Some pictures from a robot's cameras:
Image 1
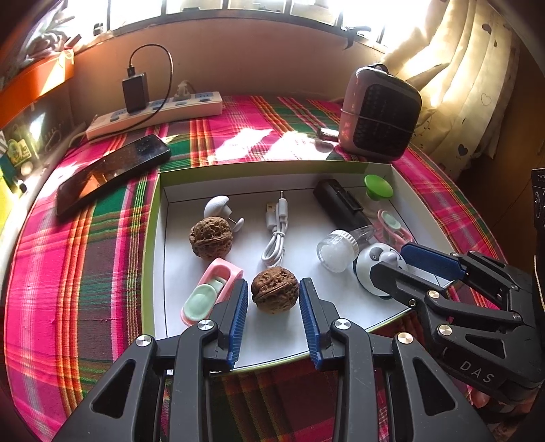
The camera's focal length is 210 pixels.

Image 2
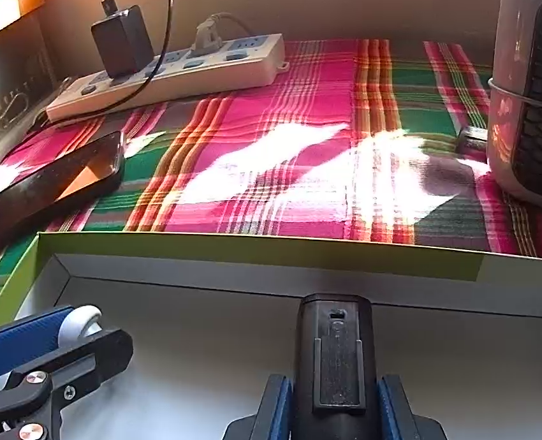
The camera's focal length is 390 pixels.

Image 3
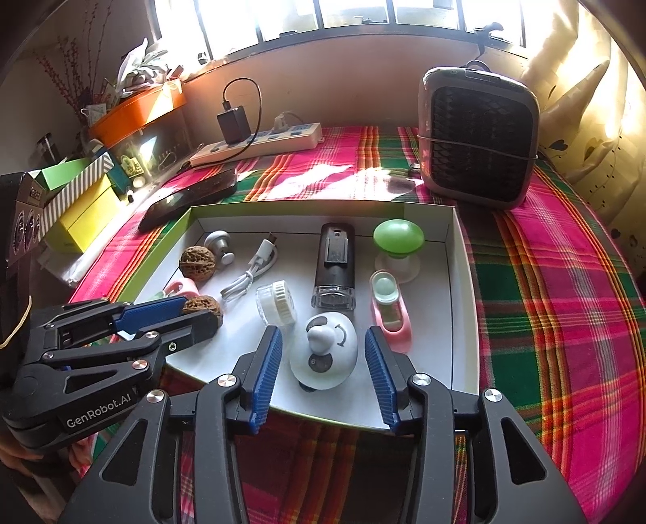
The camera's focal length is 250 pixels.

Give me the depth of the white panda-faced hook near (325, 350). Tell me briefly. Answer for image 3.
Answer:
About 11.8cm.
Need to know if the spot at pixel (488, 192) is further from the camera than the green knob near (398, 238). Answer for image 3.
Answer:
Yep
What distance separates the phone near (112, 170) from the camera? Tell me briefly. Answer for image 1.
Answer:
18.1cm.
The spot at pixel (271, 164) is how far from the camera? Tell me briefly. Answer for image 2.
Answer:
23.1cm, roughly.
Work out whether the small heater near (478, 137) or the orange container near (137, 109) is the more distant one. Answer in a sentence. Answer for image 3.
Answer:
The orange container sits farther back.
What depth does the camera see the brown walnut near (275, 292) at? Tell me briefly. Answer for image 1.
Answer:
11.5cm or so.
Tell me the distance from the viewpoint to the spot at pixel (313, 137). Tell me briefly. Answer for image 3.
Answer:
Looks like 35.3cm.
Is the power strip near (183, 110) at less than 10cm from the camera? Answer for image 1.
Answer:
Nope
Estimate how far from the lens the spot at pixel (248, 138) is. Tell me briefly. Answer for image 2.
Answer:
Close to 26.0cm.
